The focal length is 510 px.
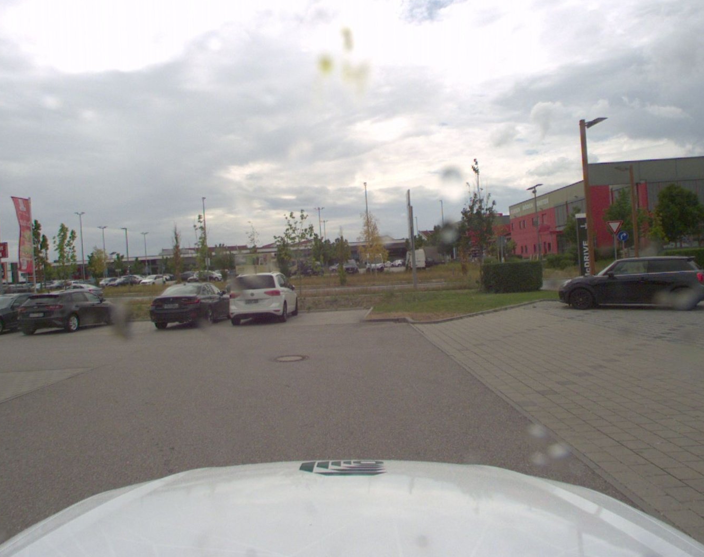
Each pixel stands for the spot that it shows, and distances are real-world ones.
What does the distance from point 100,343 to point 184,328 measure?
363 cm

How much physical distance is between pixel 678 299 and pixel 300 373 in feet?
36.7

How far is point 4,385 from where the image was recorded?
7.62 m

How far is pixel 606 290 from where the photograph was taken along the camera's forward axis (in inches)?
582

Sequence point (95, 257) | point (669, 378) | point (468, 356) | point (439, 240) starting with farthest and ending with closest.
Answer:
point (439, 240) → point (95, 257) → point (468, 356) → point (669, 378)

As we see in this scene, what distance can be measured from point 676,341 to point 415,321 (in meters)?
6.03

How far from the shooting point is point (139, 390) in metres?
6.87

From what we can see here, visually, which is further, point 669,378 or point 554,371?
point 554,371

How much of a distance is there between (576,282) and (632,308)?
1575 millimetres

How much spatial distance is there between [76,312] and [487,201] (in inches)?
701

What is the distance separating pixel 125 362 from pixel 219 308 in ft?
22.9

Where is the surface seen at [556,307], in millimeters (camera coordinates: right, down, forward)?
(6160, 869, 15804)

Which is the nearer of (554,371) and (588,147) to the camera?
(554,371)

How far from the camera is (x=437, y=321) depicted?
13.5 m

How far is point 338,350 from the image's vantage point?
382 inches

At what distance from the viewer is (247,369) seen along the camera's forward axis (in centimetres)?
820

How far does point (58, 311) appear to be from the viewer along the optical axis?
16.8m

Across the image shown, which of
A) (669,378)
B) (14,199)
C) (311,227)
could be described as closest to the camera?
(669,378)

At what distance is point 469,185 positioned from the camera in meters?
23.5

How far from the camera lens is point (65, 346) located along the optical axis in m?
13.0

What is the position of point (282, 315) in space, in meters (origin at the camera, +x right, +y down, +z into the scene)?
(-2.26, 1.15, 16.48)

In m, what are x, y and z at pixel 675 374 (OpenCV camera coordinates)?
(4.10, 1.20, 6.71)

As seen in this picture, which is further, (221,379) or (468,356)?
(468,356)
